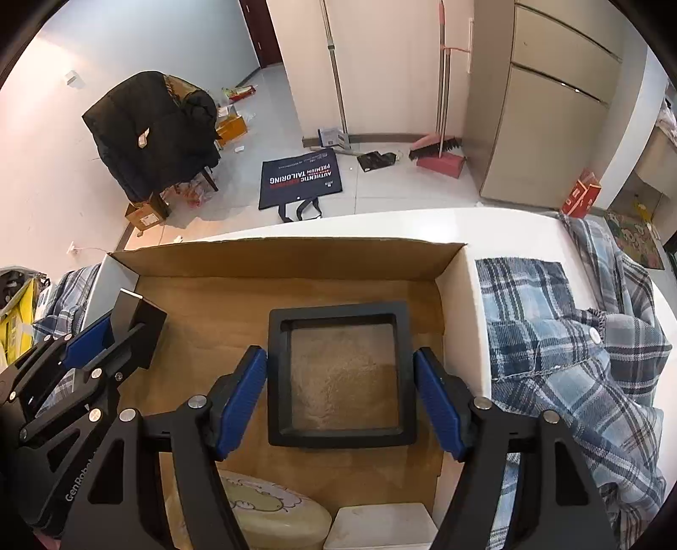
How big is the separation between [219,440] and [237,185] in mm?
1564

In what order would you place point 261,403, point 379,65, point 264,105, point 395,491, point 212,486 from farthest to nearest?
point 264,105, point 379,65, point 261,403, point 395,491, point 212,486

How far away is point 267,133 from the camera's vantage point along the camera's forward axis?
5.357 ft

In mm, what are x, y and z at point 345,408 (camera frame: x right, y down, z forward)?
(4, 60, 114)

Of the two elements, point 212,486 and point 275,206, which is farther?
point 275,206

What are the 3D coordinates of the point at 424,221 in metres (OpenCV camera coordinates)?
(0.064, -0.045, 0.180)

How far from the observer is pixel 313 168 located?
1328 mm

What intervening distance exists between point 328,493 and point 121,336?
144 millimetres

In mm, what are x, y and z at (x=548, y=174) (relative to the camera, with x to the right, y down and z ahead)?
(966, -498, 821)

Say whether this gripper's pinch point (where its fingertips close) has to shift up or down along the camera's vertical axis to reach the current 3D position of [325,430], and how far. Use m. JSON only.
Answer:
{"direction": "down", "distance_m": 0.034}

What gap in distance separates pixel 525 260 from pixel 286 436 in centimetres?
18.4

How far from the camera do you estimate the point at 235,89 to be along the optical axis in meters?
2.289

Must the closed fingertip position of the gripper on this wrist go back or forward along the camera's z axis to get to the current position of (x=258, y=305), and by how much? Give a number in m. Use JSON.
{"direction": "forward", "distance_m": 0.021}

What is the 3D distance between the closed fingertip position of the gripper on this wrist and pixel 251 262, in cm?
7.0

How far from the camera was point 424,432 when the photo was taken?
110 millimetres

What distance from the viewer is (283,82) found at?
223.1cm

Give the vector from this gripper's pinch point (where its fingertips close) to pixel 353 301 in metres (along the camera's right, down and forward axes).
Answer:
(0.007, -0.026, 0.013)

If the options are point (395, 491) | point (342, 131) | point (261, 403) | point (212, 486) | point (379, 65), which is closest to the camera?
point (212, 486)

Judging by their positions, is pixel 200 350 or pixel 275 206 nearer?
pixel 200 350

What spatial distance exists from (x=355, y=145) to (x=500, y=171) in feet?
2.732

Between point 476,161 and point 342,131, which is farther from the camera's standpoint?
point 342,131

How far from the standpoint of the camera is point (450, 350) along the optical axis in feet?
0.381

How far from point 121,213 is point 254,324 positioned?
1.933 meters

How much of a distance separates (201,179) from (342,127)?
90.3 cm

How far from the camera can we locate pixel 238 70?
2322 millimetres

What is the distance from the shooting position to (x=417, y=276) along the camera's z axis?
0.138m

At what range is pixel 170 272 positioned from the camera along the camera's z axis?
0.160 metres
